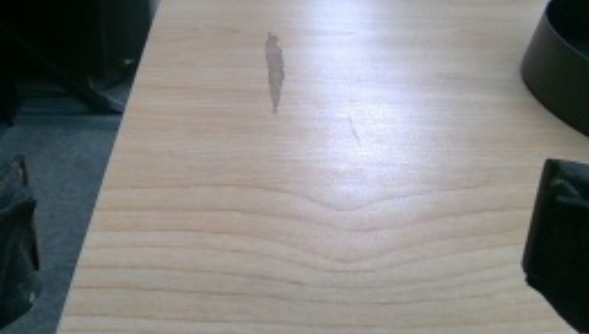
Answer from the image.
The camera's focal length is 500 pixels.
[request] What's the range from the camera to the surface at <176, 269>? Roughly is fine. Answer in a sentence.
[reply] By my estimate, the surface at <176, 269> is 6 in from the camera.
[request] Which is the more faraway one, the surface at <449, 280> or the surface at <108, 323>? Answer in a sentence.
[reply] Between the surface at <449, 280> and the surface at <108, 323>, the greater distance from the camera belongs to the surface at <449, 280>.
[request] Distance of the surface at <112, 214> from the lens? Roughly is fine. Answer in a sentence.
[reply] The distance between the lens and the surface at <112, 214> is 7 in.
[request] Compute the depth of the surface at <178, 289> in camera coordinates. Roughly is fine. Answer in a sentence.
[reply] The range from the camera to the surface at <178, 289> is 6 in.
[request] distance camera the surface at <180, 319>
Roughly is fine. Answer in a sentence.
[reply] The z-distance from the camera to the surface at <180, 319> is 6 in.
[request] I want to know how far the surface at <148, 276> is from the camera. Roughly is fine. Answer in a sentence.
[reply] In this image, the depth of the surface at <148, 276> is roughly 6 in.
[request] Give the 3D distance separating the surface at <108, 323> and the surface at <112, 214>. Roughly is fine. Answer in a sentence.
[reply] The distance from the surface at <108, 323> to the surface at <112, 214> is 2 in.
